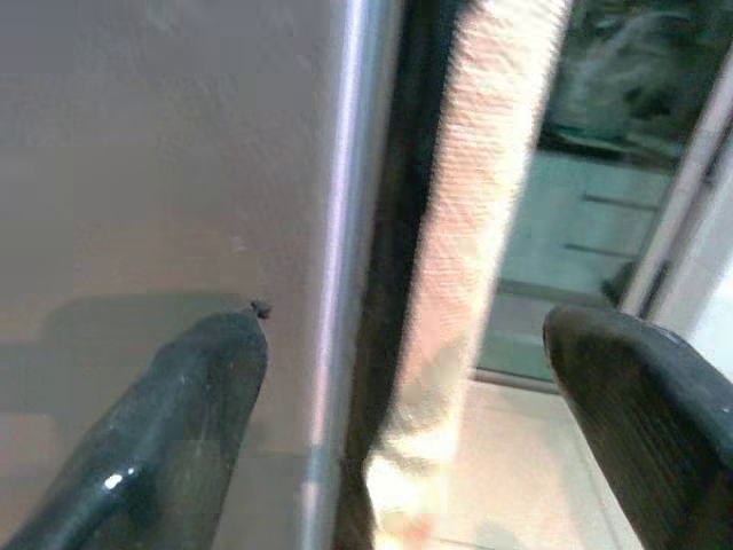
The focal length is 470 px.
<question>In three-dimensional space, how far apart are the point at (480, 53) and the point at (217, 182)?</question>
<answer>2.6 in</answer>
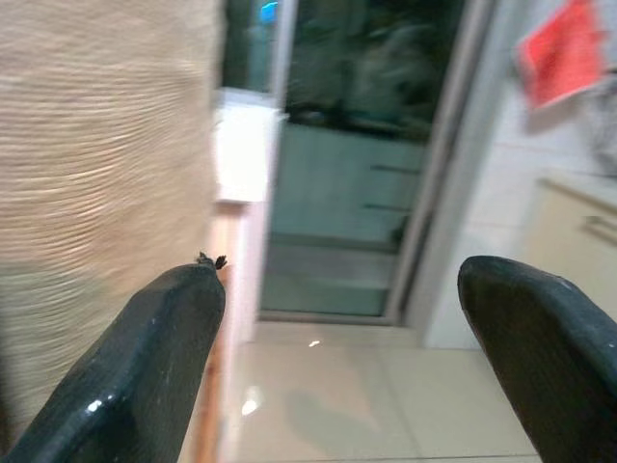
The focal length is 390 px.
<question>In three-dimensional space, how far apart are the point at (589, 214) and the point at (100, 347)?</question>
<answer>48.4 in</answer>
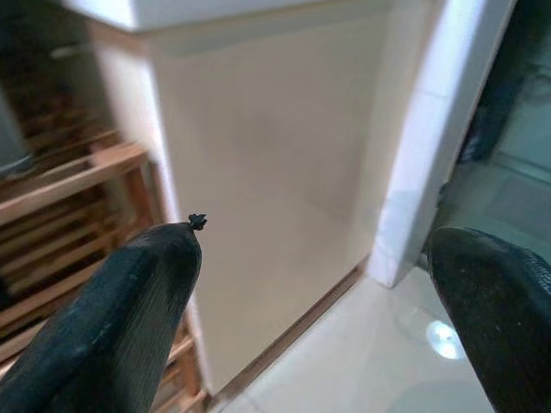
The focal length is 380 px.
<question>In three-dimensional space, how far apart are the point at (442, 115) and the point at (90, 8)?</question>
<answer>22.9 in</answer>
